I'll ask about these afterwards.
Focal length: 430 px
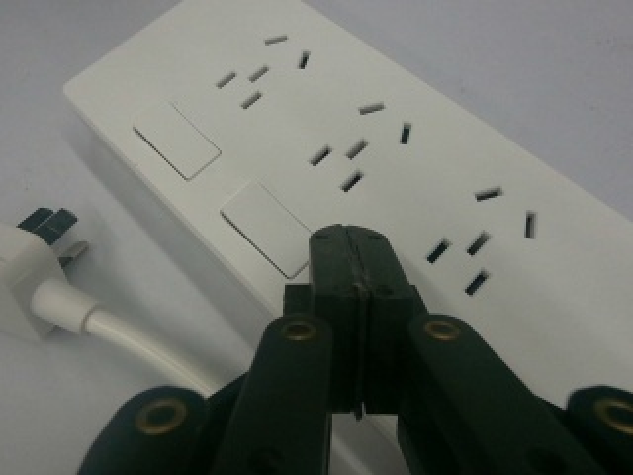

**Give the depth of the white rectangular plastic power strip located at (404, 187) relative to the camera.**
The camera is separated from the white rectangular plastic power strip located at (404, 187) by 12.3 centimeters.

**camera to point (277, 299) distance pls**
From the lens, point (277, 299) is about 10.8 centimeters away.

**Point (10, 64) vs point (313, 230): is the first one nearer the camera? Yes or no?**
No.

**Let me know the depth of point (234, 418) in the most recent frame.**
The range from the camera to point (234, 418) in the most recent frame is 5.4 centimeters.

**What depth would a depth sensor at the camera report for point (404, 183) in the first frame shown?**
Seen from the camera, point (404, 183) in the first frame shown lies at a depth of 12.4 centimeters.

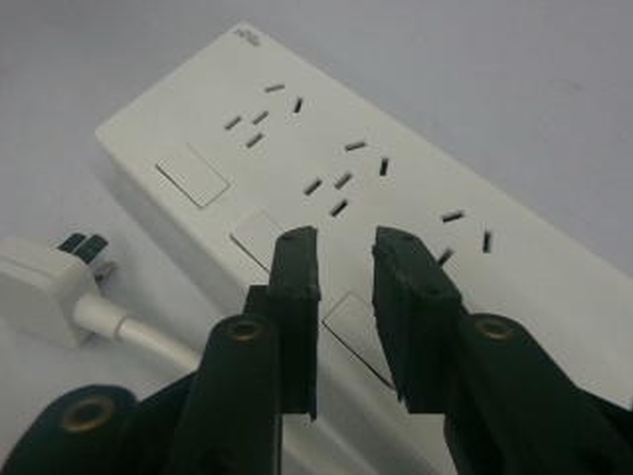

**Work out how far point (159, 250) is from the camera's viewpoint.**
In camera coordinates, point (159, 250) has a depth of 17.5 centimeters.

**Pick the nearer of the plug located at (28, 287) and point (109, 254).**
Looking at the plug located at (28, 287) and point (109, 254), what sits nearer the lens is the plug located at (28, 287).

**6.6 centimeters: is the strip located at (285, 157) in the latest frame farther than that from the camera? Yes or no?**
Yes.

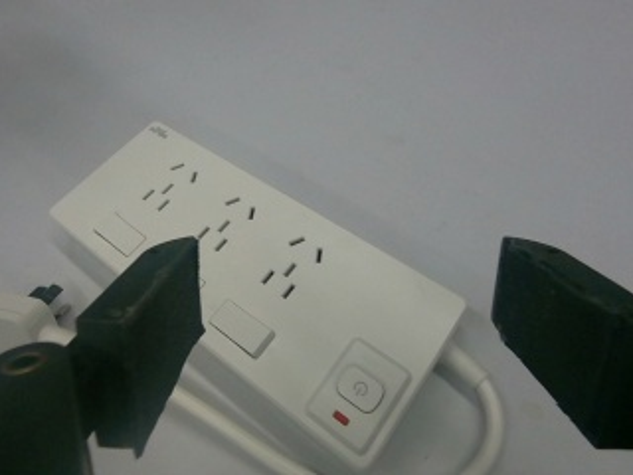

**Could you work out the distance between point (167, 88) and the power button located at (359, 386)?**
The actual distance between point (167, 88) and the power button located at (359, 386) is close to 26.0 centimeters.

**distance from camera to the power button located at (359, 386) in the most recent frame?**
Along the camera's viewing axis, the power button located at (359, 386) in the most recent frame is 17.5 centimeters out.

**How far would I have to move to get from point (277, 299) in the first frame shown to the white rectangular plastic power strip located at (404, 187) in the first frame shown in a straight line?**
The distance separating point (277, 299) in the first frame shown and the white rectangular plastic power strip located at (404, 187) in the first frame shown is roughly 4.8 centimeters.

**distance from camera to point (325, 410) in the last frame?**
The distance from the camera to point (325, 410) in the last frame is 17.2 centimeters.

